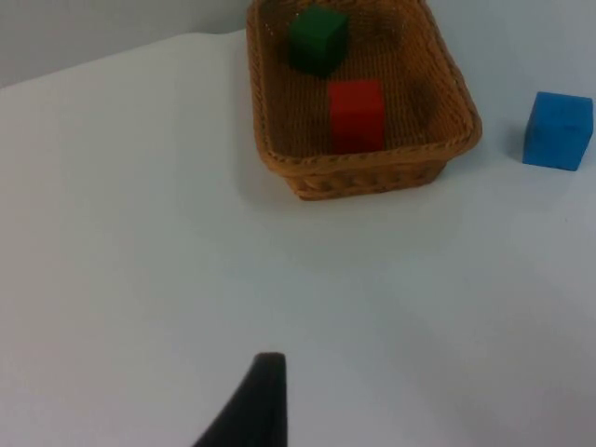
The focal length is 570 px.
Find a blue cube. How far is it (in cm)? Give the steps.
Pixel: (559, 129)
Endpoints: (553, 167), (564, 95)
Span in pixels = √((564 - 553)² + (167 - 95)²) = 73 px
Physical span ≈ 6.7 cm
Distance from the camera = focal length × physical span / span in pixels = 570 × 6.7 / 73 = 52.3 cm
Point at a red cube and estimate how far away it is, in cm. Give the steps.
Pixel: (356, 113)
Endpoints: (329, 118), (385, 114)
Span in pixels = √((385 - 329)² + (118 - 114)²) = 56 px
Physical span ≈ 5.1 cm
Distance from the camera = focal length × physical span / span in pixels = 570 × 5.1 / 56 = 51.9 cm
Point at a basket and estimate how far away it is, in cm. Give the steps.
Pixel: (462, 113)
Endpoints: (252, 103), (465, 84)
Span in pixels = √((465 - 252)² + (103 - 84)²) = 214 px
Physical span ≈ 19.7 cm
Distance from the camera = focal length × physical span / span in pixels = 570 × 19.7 / 214 = 52.5 cm
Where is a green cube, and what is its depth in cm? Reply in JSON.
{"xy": [318, 36], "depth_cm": 60.1}
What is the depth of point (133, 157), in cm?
58.8
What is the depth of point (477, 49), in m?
0.675
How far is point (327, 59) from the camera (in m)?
0.620
